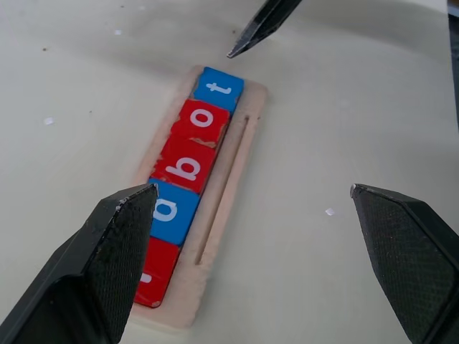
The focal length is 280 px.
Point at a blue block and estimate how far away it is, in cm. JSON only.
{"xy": [177, 203], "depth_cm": 15.6}
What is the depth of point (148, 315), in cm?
13.4
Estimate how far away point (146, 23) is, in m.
0.219
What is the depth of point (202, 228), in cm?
15.4
